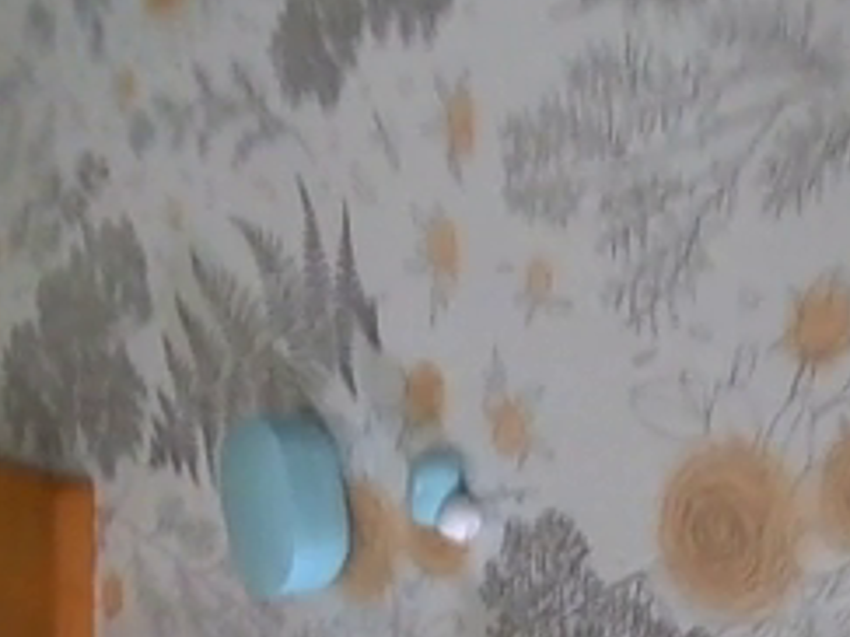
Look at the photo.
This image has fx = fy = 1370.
### the pale-blue case, width
Tell me briefly.
A grasp on the pale-blue case requires a jaw opening of about 4.1 cm.

### From this vantage point, how far off is the pale-blue case? Tell me briefly.
Seen from the camera, the pale-blue case lies at a depth of 42.2 cm.

